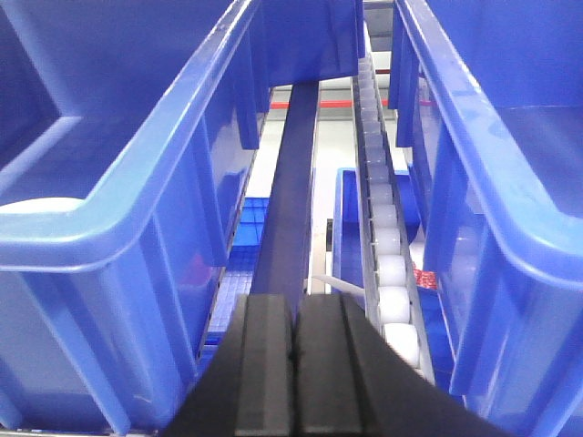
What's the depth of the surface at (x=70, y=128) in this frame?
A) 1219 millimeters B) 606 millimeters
B) 606 millimeters
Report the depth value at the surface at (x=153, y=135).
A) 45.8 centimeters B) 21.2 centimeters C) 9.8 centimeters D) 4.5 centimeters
B) 21.2 centimeters
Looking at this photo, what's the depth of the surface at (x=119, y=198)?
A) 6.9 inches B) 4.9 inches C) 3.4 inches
A) 6.9 inches
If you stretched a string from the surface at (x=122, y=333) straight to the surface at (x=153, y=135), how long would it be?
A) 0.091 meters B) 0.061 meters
A) 0.091 meters
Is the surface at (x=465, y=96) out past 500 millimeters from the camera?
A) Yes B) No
B) No
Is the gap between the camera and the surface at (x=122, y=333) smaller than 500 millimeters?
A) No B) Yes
B) Yes
